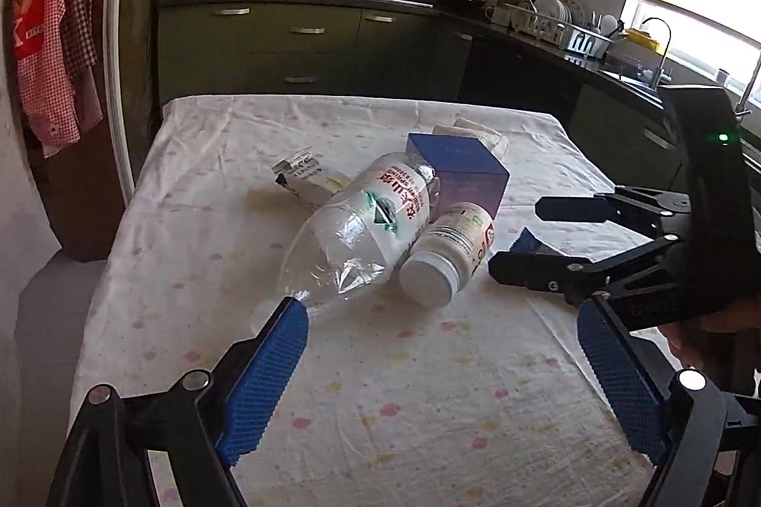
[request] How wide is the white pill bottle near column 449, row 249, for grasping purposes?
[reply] 1.7 in
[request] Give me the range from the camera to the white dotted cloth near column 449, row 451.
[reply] 6.8 in
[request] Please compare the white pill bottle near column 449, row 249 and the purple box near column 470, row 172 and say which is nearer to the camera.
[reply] the white pill bottle
